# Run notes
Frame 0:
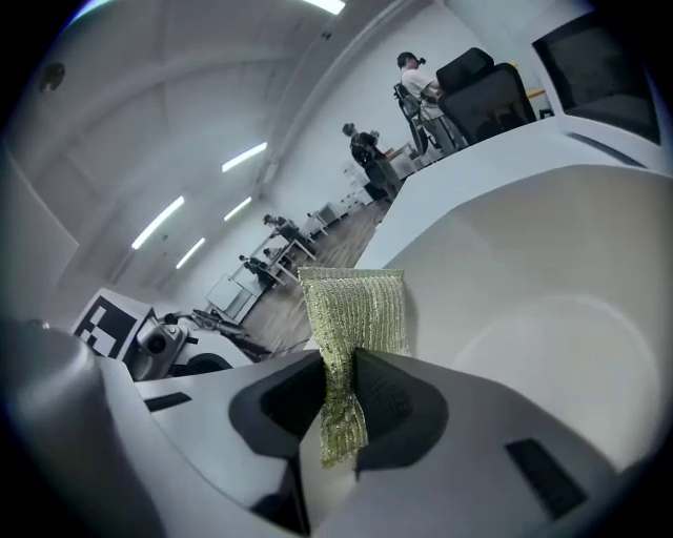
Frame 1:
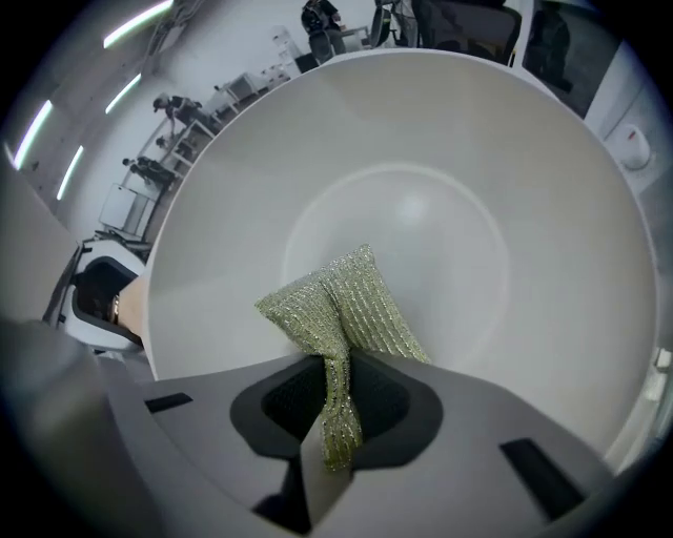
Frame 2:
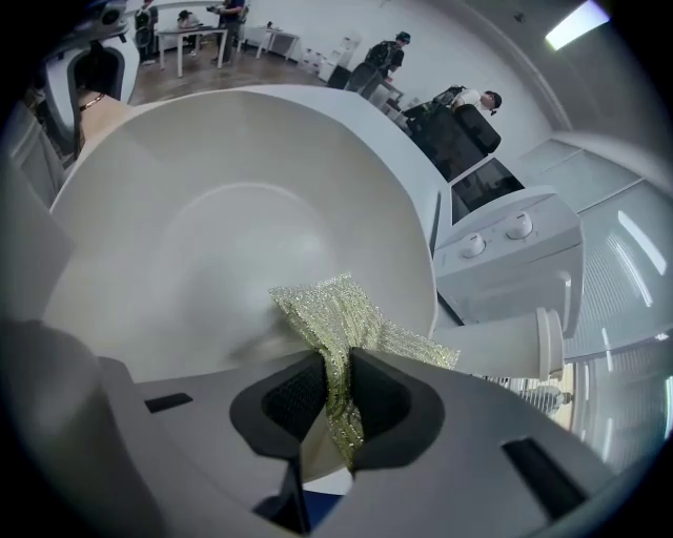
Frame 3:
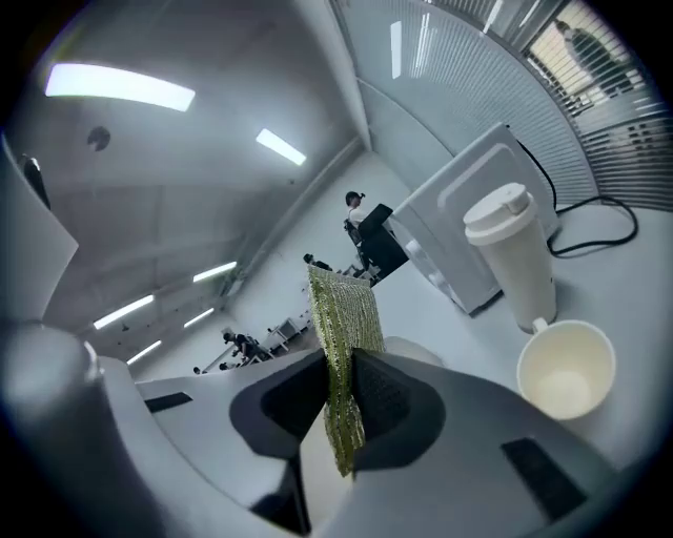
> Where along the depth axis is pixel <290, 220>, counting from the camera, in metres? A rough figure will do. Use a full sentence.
From the lens, pixel <290, 220> is about 4.3 meters away.
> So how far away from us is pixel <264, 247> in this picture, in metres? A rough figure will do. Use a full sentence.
The distance between the lens and pixel <264, 247> is 4.4 meters.
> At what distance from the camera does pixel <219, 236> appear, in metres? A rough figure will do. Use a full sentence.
From the viewpoint of this photo, pixel <219, 236> is 3.3 meters away.
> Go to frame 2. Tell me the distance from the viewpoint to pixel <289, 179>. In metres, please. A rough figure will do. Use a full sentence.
The scene depth at pixel <289, 179> is 0.2 meters.
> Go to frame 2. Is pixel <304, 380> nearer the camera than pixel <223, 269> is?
yep
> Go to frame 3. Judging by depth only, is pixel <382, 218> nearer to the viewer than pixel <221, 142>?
yep
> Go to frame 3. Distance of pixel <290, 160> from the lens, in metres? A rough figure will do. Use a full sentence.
Pixel <290, 160> sits 2.4 meters from the camera.
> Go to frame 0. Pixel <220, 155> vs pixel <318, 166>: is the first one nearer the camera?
yep
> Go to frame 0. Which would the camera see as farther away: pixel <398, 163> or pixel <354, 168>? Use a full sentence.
Of pixel <398, 163> and pixel <354, 168>, the more remote from the camera is pixel <354, 168>.
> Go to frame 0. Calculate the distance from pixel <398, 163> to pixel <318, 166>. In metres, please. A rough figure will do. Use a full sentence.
distance from pixel <398, 163> to pixel <318, 166> is roughly 2.3 meters
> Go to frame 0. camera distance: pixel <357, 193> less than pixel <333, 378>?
nope
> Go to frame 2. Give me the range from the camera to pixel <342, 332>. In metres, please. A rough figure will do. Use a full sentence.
The distance between the lens and pixel <342, 332> is 0.1 meters.
